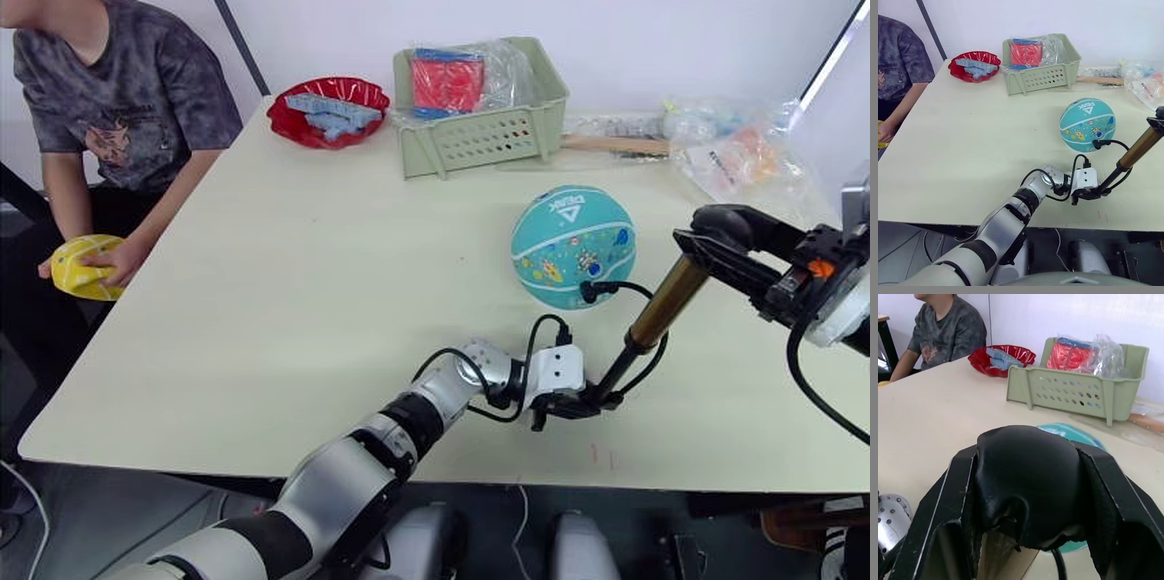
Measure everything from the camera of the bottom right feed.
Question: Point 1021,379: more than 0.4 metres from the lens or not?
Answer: Yes.

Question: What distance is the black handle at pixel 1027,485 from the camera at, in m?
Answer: About 0.063 metres.

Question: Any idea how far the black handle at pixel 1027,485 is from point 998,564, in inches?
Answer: About 2.0 inches.

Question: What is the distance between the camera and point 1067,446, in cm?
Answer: About 7.7 centimetres.

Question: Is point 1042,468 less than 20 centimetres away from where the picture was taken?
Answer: Yes.

